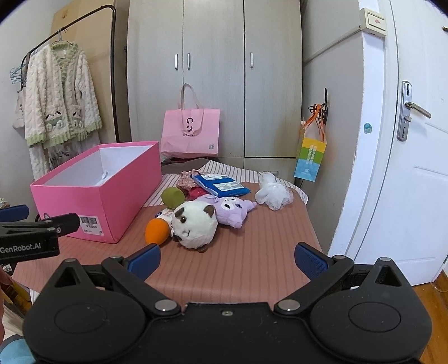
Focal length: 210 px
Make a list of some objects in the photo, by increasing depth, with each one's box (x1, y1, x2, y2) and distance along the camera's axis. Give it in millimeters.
1. pink box: [31, 141, 162, 244], 289 mm
2. white panda plush toy: [172, 200, 218, 253], 294 mm
3. purple plush toy: [197, 195, 257, 228], 359 mm
4. white plastic bag: [255, 172, 293, 211], 426 mm
5. blue plastic package: [191, 174, 251, 198], 438 mm
6. colorful paper bag: [294, 104, 327, 182], 813 mm
7. gray wardrobe: [127, 0, 302, 180], 991 mm
8. pink shopping bag: [160, 83, 220, 158], 1068 mm

